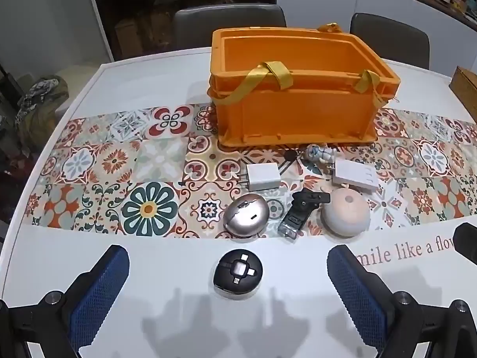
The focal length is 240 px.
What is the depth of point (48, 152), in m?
0.448
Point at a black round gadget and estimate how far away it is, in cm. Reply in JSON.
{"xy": [238, 270], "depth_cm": 26.5}
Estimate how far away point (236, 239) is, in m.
0.317
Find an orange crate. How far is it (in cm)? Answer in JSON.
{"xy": [323, 107], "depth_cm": 34.1}
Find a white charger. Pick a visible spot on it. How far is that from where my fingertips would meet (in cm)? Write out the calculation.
Where the fingertips would meet: at (227, 241), depth ≈ 13.1 cm
White charger: at (262, 176), depth ≈ 34.6 cm
Forward = object depth − fingertip depth = 34.6 − 13.1 = 21.5 cm
Right of the fingertips ≈ 5.0 cm
Down from the fingertips ≈ -3.8 cm
Straight-line distance = √(forward² + right² + down²) = √(21.5² + 5.0² + (-3.8)²) = 22.4 cm
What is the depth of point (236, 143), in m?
0.395
